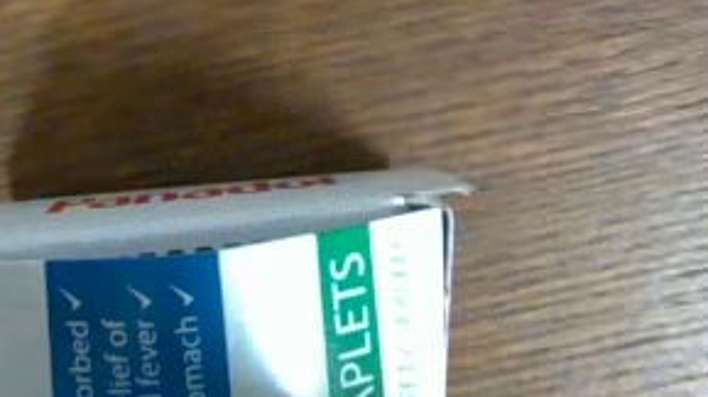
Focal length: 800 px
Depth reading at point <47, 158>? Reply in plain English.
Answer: The depth at point <47, 158> is 3.6 inches.
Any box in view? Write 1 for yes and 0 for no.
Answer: 1
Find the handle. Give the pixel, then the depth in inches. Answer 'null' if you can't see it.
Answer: null
